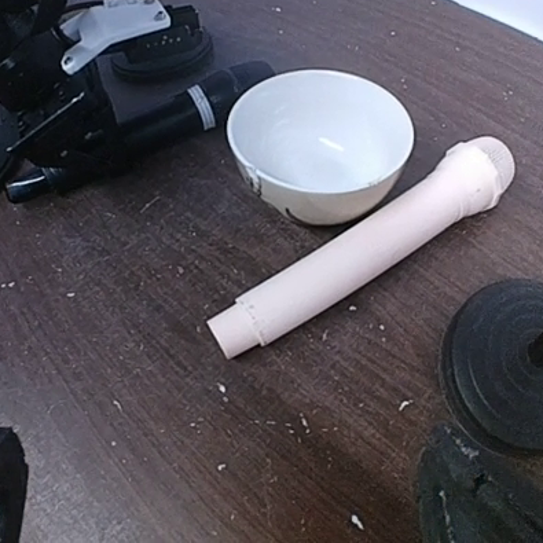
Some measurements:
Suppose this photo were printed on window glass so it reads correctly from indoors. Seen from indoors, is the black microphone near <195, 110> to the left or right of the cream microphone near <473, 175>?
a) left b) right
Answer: a
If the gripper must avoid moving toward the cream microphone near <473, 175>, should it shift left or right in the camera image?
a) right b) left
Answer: b
